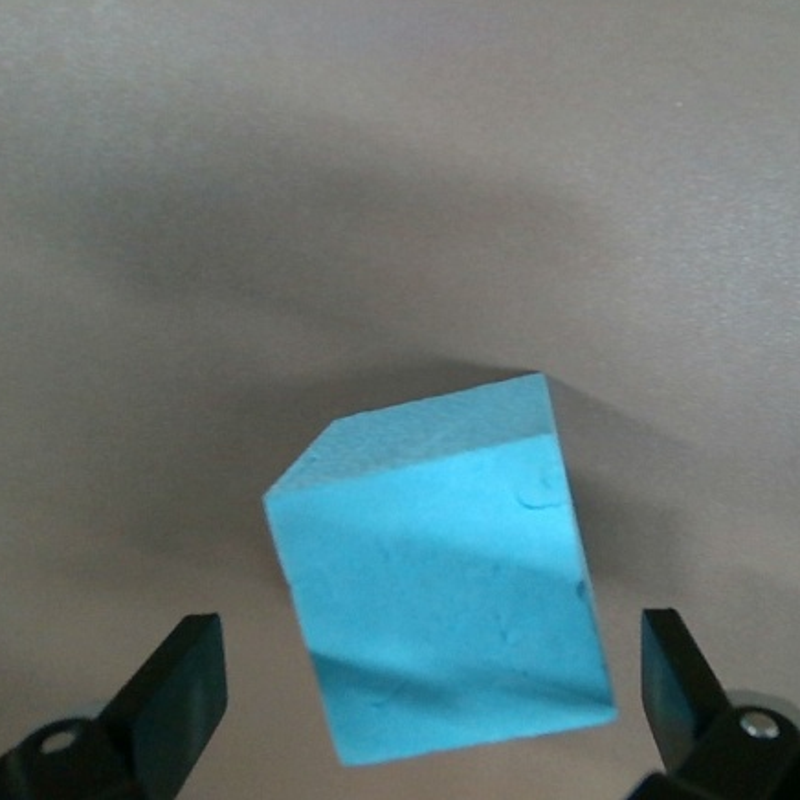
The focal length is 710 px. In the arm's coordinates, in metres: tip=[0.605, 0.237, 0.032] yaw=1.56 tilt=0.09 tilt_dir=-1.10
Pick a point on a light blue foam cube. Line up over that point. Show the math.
Light blue foam cube: at (443, 562)
Spot straight below the gripper: (434, 621)
Error right in the picture ≈ 0.006 m
Error up in the picture ≈ 0.028 m
Picture right, in the arm's axes = (cos(yaw), sin(yaw)) = (cos(1.56), sin(1.56)) = (0.011, 1.000)
Picture up, in the arm's axes = (-sin(yaw), cos(yaw)) = (-1.000, 0.011)
Move = error right × picture right + error up × picture up = 0.006 × (0.011, 1.000) + 0.028 × (-1.000, 0.011) = (-0.028, 0.006) m
New position = tip + move = (0.605, 0.237) + (-0.028, 0.006) = (0.577, 0.243) m
Length of the move = √((-0.028)² + 0.006²) = 0.029 m
Lined up before the move (within 0.02 m)? 0.029 ≥ 0.02, so no
